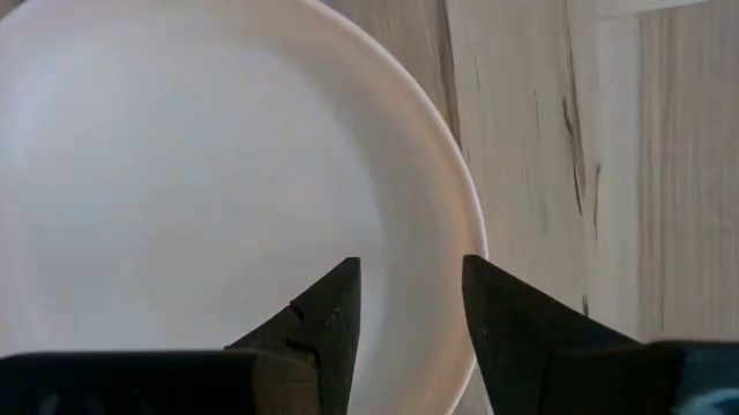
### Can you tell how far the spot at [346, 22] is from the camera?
About 11.8 centimeters.

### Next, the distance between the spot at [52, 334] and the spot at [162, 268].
About 4.5 centimeters.

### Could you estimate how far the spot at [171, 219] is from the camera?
About 13.7 centimeters.

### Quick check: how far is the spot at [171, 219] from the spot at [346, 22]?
About 9.3 centimeters.

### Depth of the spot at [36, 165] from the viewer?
About 13.1 centimeters.

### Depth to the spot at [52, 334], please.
About 13.6 centimeters.

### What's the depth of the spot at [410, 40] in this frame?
About 12.4 centimeters.

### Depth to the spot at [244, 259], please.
About 13.9 centimeters.

